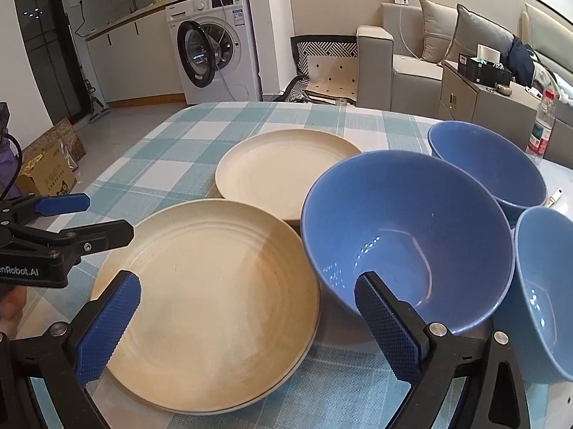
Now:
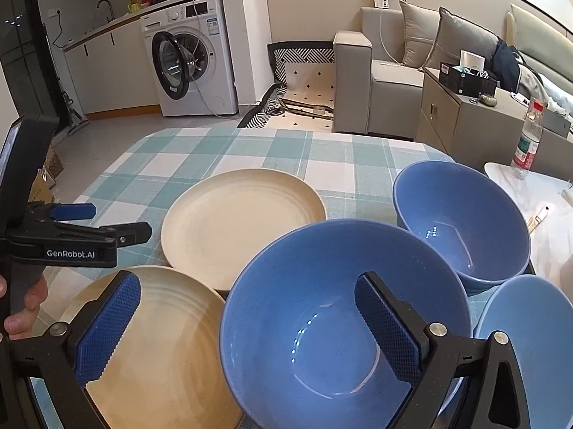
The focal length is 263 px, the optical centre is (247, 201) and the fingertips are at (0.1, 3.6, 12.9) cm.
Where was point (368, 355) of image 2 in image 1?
[420, 281]
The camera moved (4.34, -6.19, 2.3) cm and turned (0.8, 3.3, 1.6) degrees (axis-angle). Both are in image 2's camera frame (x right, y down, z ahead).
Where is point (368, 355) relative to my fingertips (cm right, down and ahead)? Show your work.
Match in image 1: (420, 281)
Lens distortion: too large to triangulate
Depth ≈ 17.0 cm
Right of the camera ≈ 9.9 cm
Down from the camera ≈ 12.6 cm
Offset = (right, down, depth) − fingertips = (9.9, 12.6, 17.0) − (0.1, 3.6, 12.9) = (9.8, 9.0, 4.1) cm
Is that point where the fingertips would close? no
